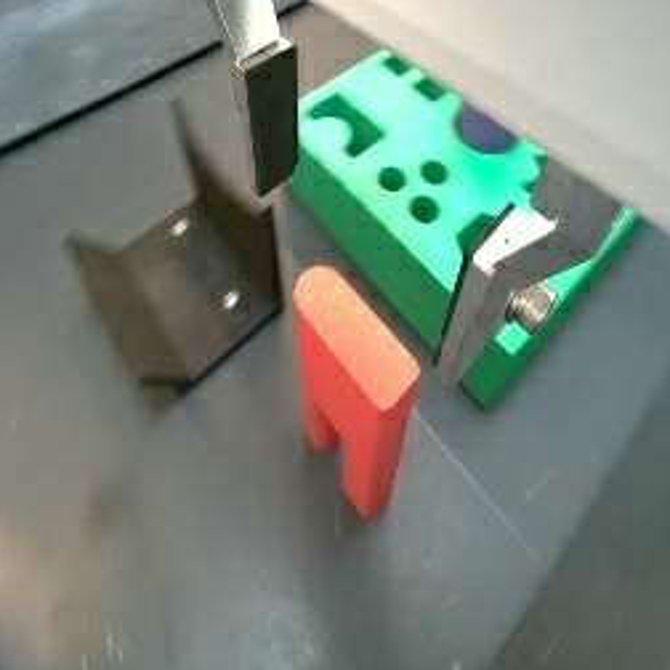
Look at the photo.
Q1. does the spot at x=49, y=344 sit further than 600 mm away from the lens
A1. No

Q2. Please identify which of the spot at x=514, y=426 and the spot at x=413, y=365 is nearest the camera. Reply in plain English.
A2. Of the spot at x=514, y=426 and the spot at x=413, y=365, the one in front from the camera's view is the spot at x=413, y=365.

Q3. What's the distance to the spot at x=166, y=120 from the camera position? Give it in mm. Reply in plain English.
A3. From the viewpoint of this photo, the spot at x=166, y=120 is 416 mm away.

Q4. What's the distance from my viewpoint to the spot at x=190, y=118? Give it in mm. Reply in plain English.
A4. From where the picture was taken, the spot at x=190, y=118 is about 419 mm away.

Q5. Say the depth of the spot at x=567, y=291. Give it in mm. Reply in plain English.
A5. The spot at x=567, y=291 is at a depth of 255 mm.

